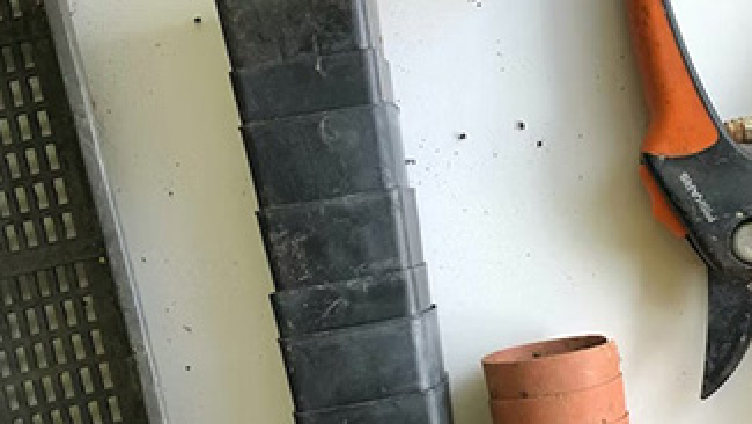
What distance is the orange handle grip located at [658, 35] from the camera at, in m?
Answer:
0.616 m
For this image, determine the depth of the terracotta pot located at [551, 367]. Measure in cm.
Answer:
59.0 cm
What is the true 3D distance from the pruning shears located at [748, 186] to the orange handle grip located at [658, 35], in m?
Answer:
0.064 m
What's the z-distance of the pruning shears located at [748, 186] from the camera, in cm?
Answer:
61.3 cm
